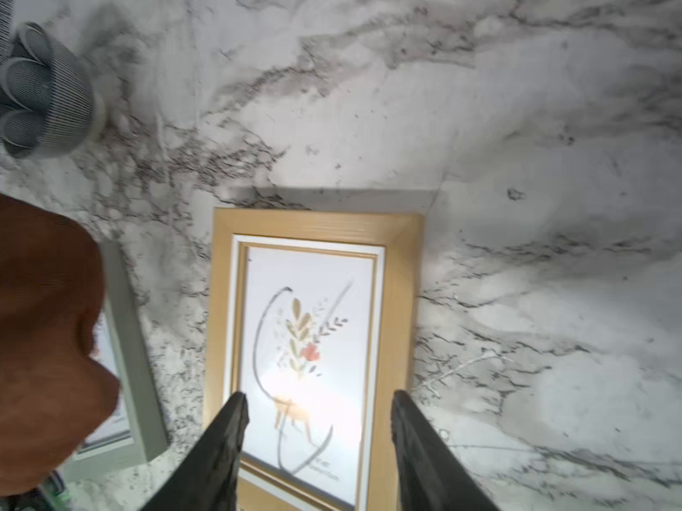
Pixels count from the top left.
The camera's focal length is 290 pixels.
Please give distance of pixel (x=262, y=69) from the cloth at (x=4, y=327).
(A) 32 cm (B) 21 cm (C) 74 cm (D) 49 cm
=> (B) 21 cm
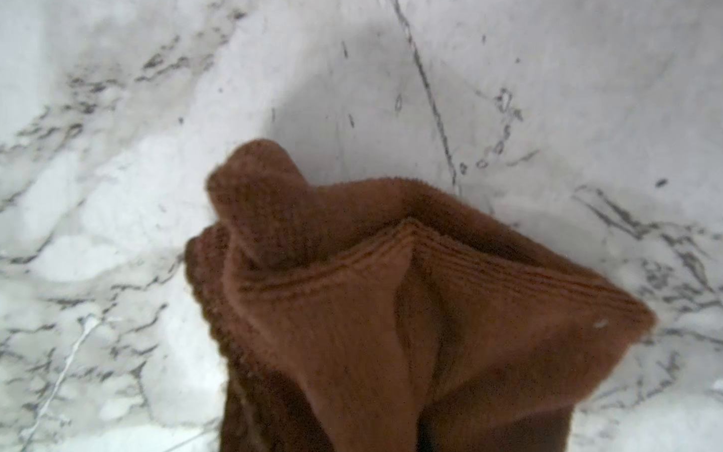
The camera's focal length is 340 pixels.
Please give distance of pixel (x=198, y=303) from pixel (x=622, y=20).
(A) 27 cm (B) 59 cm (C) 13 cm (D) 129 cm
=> (C) 13 cm
